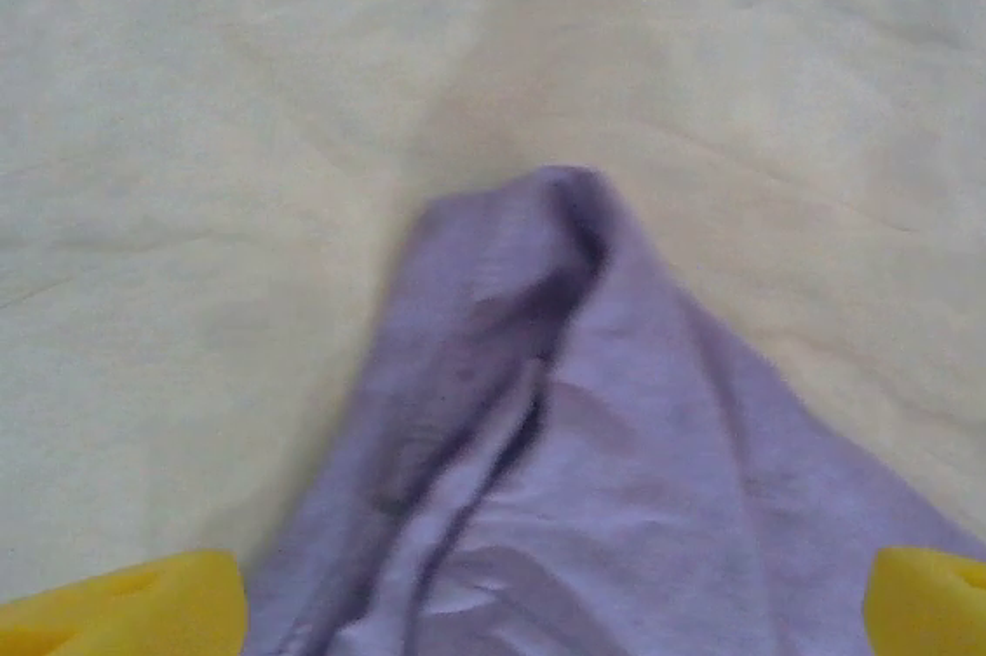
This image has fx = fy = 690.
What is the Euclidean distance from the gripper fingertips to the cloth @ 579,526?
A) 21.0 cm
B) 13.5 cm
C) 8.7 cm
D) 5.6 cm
C
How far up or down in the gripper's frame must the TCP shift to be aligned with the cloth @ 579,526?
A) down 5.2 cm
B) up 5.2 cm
A
